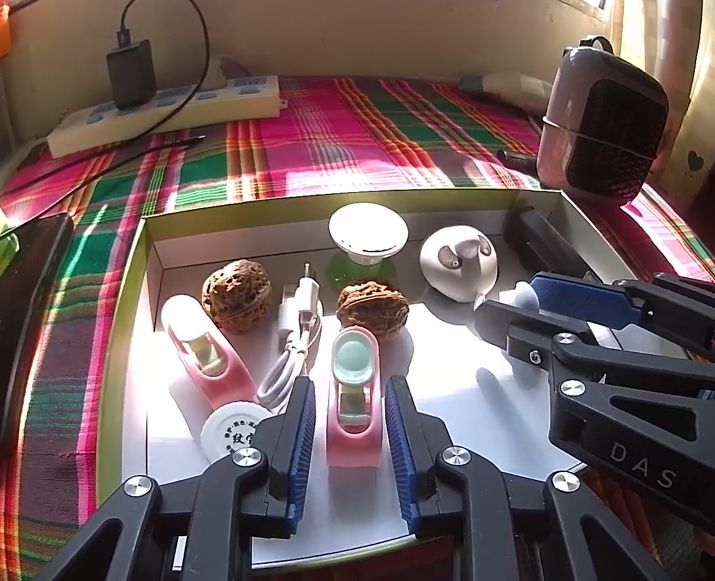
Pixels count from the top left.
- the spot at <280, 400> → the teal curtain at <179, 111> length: not found
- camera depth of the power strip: 29 cm
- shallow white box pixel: <129, 307>
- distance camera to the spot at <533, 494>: 7 cm
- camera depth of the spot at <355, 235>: 15 cm
